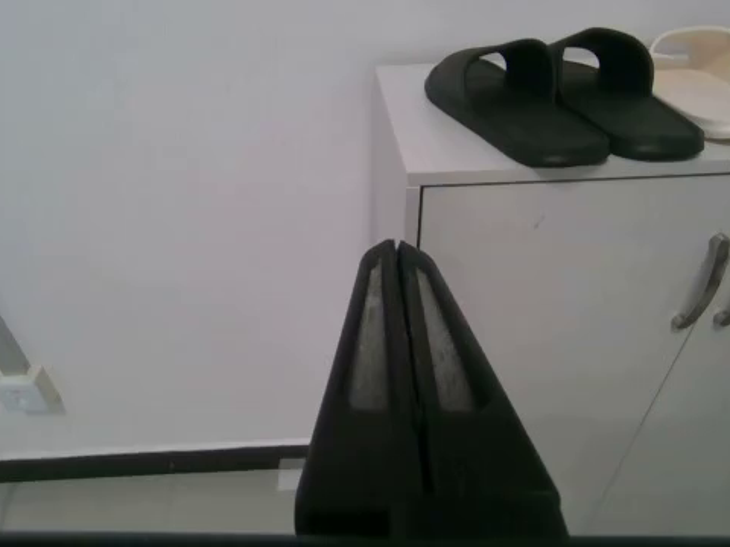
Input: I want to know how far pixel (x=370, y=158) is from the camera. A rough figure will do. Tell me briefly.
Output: Looks like 61 cm.
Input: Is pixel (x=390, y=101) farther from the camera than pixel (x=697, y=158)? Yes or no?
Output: Yes.
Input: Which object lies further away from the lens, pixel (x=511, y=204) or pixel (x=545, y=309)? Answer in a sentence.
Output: The more distant is pixel (x=545, y=309).
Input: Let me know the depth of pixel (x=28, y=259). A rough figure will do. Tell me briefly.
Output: Approximately 66 cm.
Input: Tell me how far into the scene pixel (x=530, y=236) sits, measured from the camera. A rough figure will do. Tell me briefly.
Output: About 36 cm from the camera.
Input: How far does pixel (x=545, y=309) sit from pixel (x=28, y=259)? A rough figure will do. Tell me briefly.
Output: About 65 cm.
